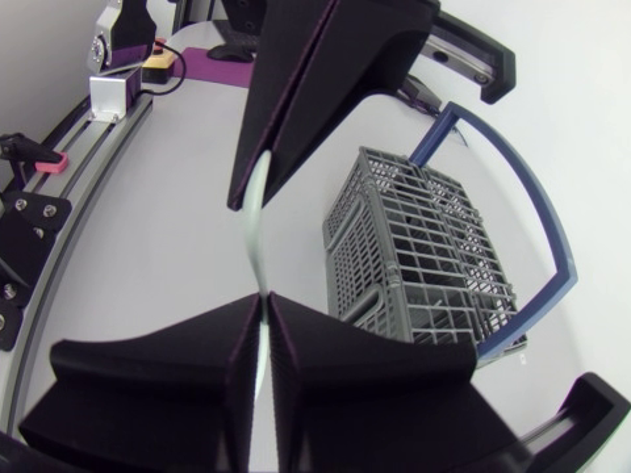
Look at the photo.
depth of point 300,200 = 39.8 centimeters
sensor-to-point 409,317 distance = 18.5 centimeters
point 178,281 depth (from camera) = 26.2 centimeters
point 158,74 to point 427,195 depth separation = 17.8 centimeters
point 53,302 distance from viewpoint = 19.0 centimeters
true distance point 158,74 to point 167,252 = 41.9 centimeters
